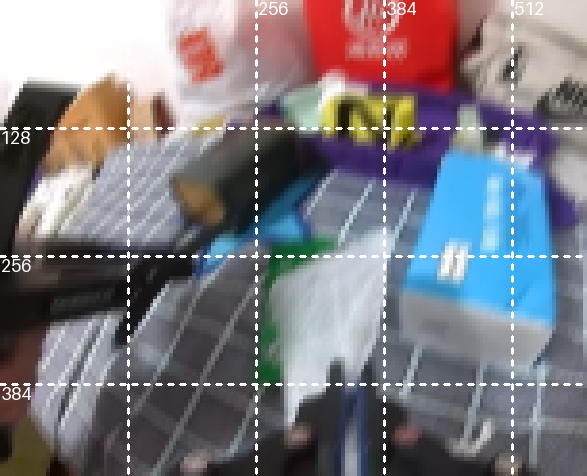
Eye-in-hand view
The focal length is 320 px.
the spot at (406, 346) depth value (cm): 18.5
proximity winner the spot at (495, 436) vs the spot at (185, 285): spot at (495, 436)
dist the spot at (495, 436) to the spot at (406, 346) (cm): 8.1
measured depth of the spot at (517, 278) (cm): 14.0
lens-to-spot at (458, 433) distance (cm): 13.8
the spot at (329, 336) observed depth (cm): 13.0
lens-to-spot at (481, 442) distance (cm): 12.8
